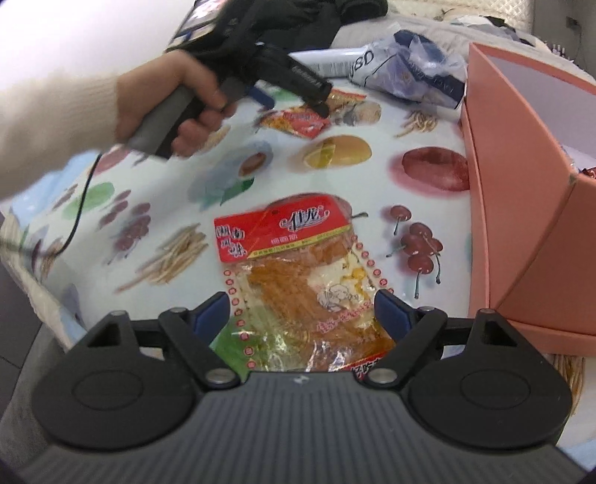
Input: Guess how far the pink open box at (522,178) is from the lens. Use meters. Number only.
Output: 0.098
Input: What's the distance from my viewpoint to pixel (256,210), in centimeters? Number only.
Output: 24.3
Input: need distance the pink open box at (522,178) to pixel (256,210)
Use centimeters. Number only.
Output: 20.5
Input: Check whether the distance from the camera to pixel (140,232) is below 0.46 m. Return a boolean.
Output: true
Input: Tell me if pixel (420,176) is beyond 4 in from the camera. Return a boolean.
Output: true
